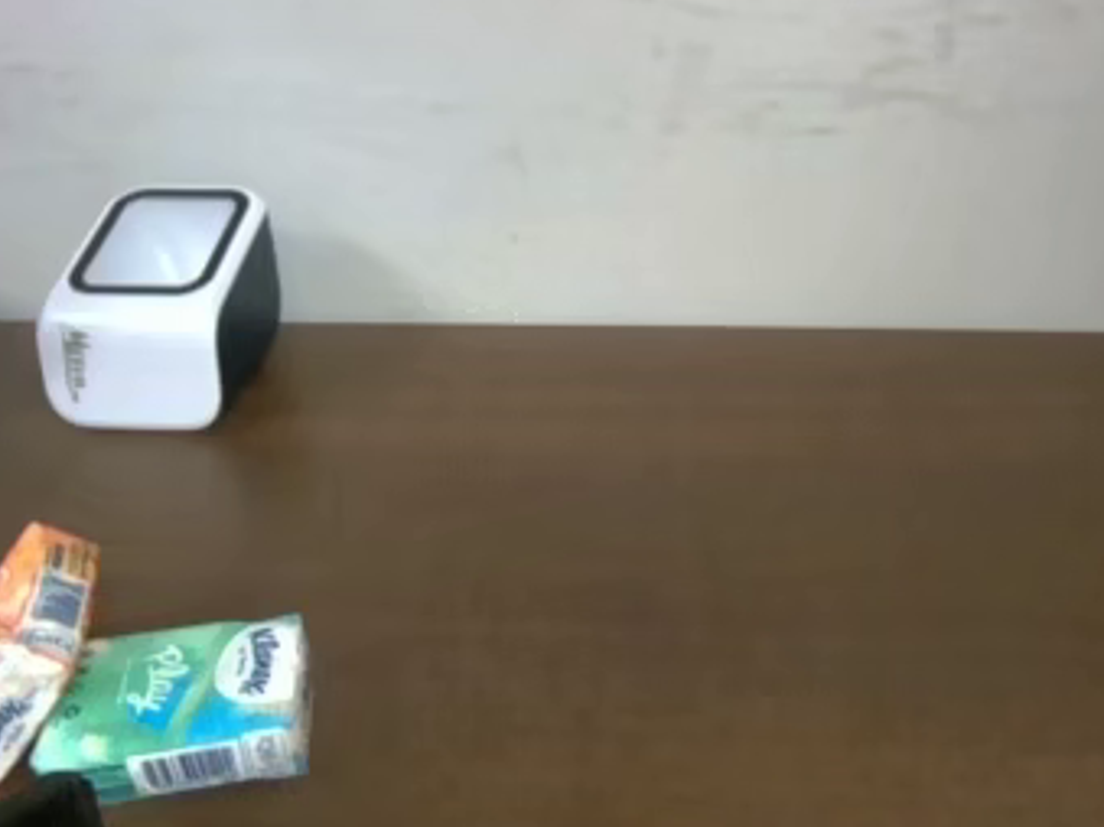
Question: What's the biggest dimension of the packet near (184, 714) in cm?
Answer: Looks like 7 cm.

